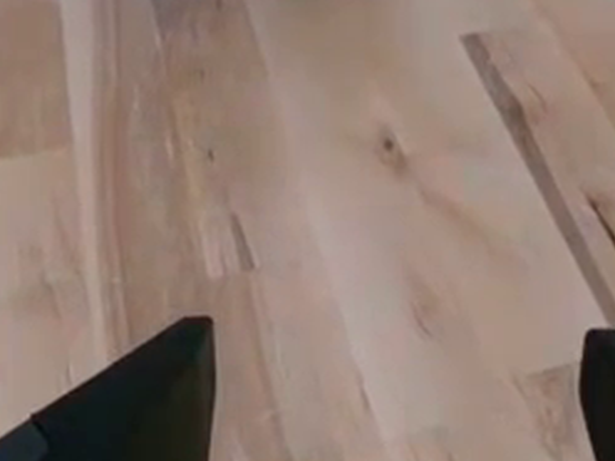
- true distance pixel (202, 385) to pixel (415, 437): 18cm
- closer: pixel (157, 3) or pixel (212, 306): Pixel (212, 306)
- lens-to-pixel (110, 26) distance: 39cm
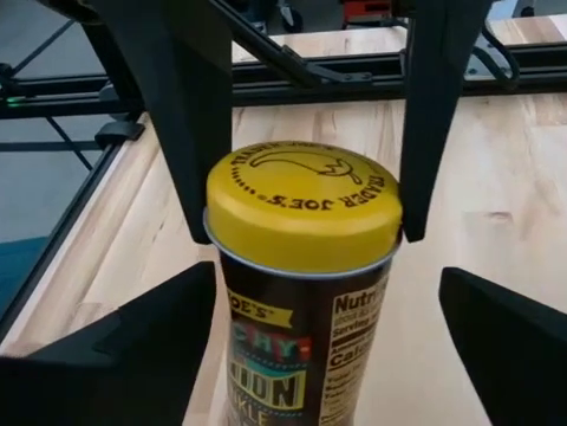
- true distance pixel (461, 250) to pixel (14, 340): 37cm
- closer: pixel (461, 250) or pixel (121, 223): Pixel (461, 250)
- lens-to-pixel (184, 86) distance: 9cm
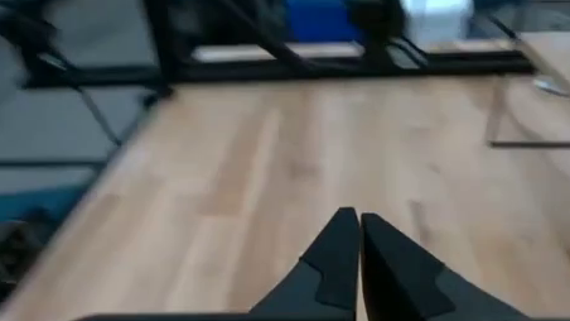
- true distance pixel (244, 133) to pixel (500, 49): 51cm
- closer: pixel (500, 49) or pixel (153, 124): Pixel (153, 124)
- lens-to-pixel (197, 219) distance: 44cm
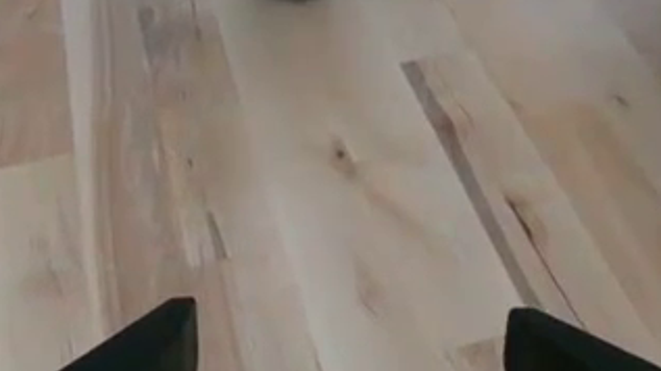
- true distance pixel (217, 42) to pixel (574, 255): 22cm
- closer: pixel (574, 255) or pixel (474, 44): Pixel (574, 255)
- lens-to-pixel (411, 15) distance: 41cm
